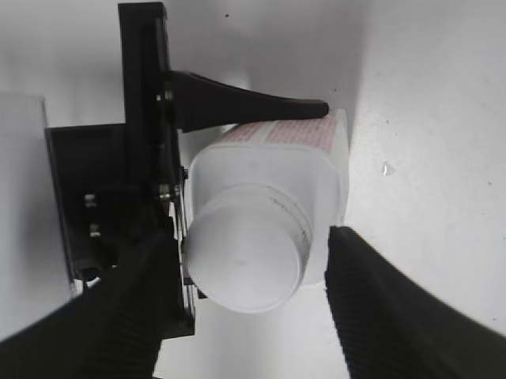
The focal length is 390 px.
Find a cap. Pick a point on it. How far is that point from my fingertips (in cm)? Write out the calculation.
Where the fingertips would meet: pixel (251, 256), depth: about 12.1 cm
Cap: pixel (246, 260), depth: about 10.9 cm
Ahead = object depth - fingertip depth = 10.9 - 12.1 = -1.2 cm
Right of the fingertips: about -0.1 cm
Down from the fingertips: about -0.1 cm
Distance = sqrt(ahead^2 + right^2 + down^2) = sqrt((-1.2)^2 + (-0.1)^2 + (-0.1)^2) = 1.2 cm
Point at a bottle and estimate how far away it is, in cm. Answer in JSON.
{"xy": [269, 182], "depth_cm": 11.8}
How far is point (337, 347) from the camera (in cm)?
27.0
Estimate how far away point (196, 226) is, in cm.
11.0
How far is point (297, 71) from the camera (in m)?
0.211
